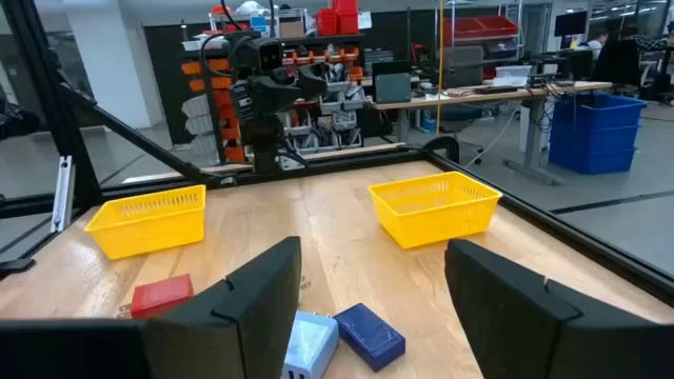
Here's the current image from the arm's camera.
As far as I can tell, the spot at (x=617, y=188) is 8.3 ft from the camera.
As far as I can tell, the spot at (x=173, y=87) is 12.9 ft from the camera.
As far as I can tell, the spot at (x=395, y=344) is 0.9 ft from the camera.
As far as I can tell, the spot at (x=533, y=82) is 8.4 ft from the camera.
As far as I can tell, the spot at (x=238, y=36) is 1.9 ft from the camera.
As far as I can tell, the spot at (x=146, y=126) is 14.8 ft from the camera.
